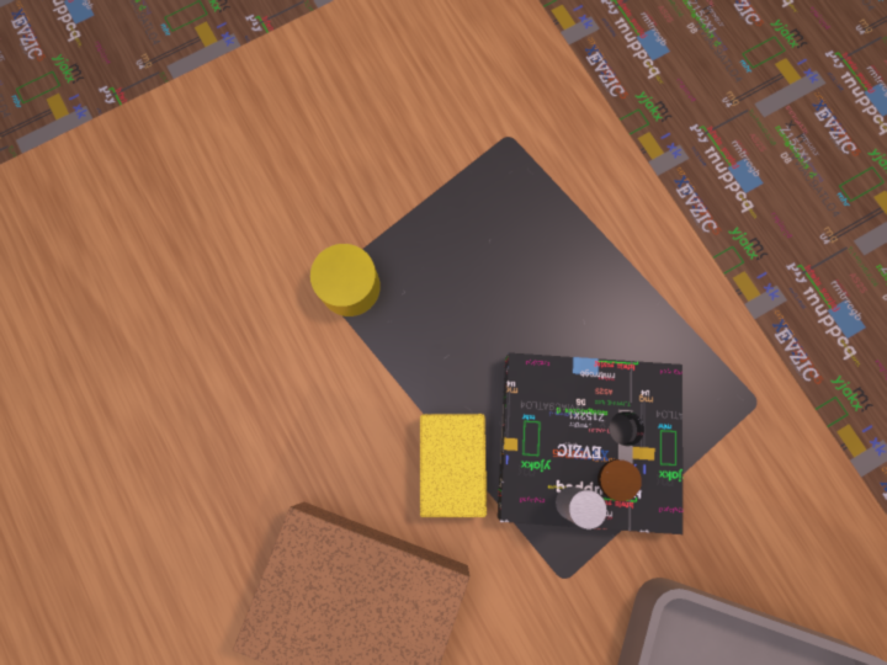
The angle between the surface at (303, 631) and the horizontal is 0 degrees.
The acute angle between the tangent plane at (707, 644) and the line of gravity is 90 degrees.
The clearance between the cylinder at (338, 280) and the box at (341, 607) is 17.5 centimetres.
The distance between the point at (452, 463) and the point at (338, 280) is 19.1 centimetres.
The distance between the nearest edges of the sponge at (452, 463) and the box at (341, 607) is 2.8 centimetres.
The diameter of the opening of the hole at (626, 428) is 3.0 centimetres.
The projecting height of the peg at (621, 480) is 1.2 centimetres.
